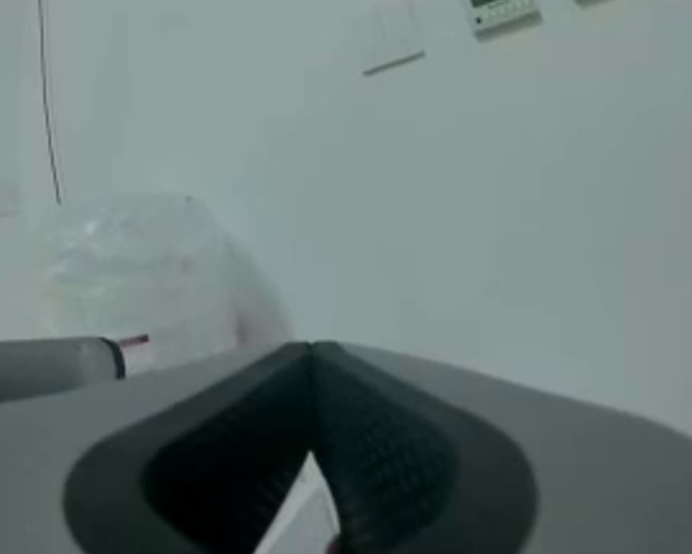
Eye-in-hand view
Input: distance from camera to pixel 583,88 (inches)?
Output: Approximately 15.4 inches.
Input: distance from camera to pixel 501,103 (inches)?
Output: Approximately 16.8 inches.
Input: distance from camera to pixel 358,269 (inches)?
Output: Approximately 21.1 inches.
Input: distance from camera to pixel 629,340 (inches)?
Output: Approximately 17.3 inches.
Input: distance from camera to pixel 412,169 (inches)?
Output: Approximately 18.9 inches.
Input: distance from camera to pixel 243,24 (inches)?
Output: Approximately 20.2 inches.
